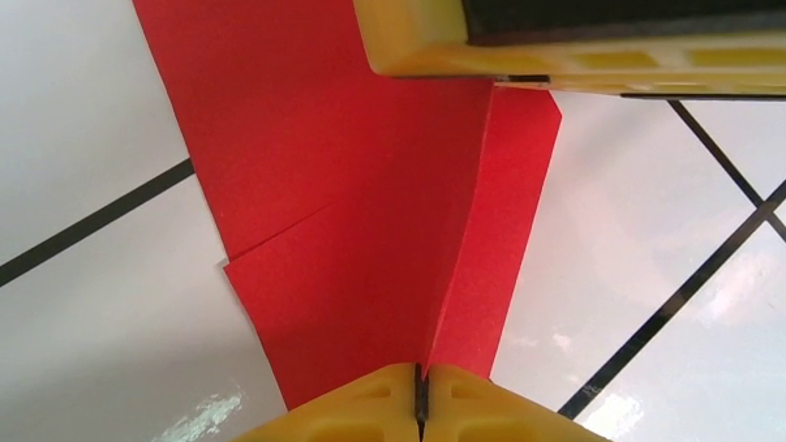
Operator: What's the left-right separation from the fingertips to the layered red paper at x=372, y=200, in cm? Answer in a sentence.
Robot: It's 1.2 cm left.
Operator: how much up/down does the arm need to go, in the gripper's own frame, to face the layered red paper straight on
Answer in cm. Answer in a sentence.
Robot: Jog 1.8 cm up.
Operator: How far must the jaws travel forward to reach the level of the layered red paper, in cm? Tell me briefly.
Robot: Around 4.3 cm forward.
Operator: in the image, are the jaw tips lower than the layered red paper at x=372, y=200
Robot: Yes.
